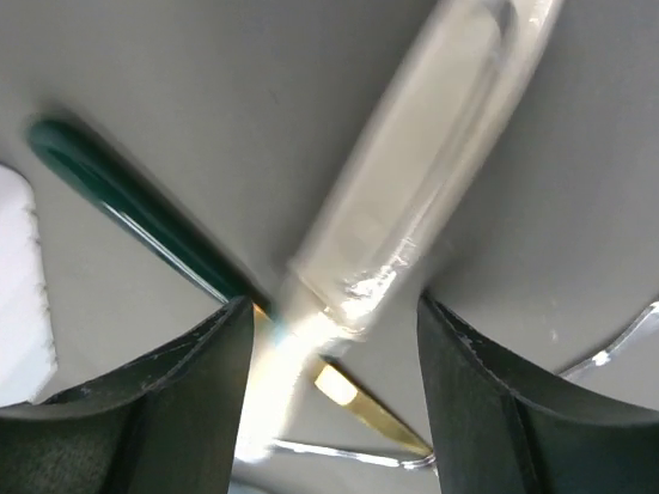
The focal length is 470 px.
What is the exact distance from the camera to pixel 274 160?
0.129 meters

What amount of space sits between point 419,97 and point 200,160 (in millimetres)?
65

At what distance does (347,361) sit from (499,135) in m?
0.107

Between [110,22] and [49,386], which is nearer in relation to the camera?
[110,22]

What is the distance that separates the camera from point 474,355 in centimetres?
9.5

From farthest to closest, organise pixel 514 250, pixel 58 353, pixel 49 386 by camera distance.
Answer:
1. pixel 49 386
2. pixel 58 353
3. pixel 514 250

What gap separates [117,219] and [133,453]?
0.336 feet

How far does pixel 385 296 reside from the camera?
0.497ft

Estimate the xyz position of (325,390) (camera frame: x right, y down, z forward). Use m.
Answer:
(-0.001, 0.060, 0.196)

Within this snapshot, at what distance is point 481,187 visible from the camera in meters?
0.117

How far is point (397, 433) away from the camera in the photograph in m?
0.205

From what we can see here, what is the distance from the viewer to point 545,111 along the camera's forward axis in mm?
101

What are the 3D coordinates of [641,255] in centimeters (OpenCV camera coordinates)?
(8.1, 0.2, 11.7)

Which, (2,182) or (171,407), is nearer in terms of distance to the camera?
(171,407)

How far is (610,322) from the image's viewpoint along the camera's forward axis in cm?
13.4

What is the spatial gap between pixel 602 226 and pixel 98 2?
0.135 meters

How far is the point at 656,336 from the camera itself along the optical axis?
0.437ft

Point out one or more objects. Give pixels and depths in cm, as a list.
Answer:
- knife [431, 153]: 11.5 cm
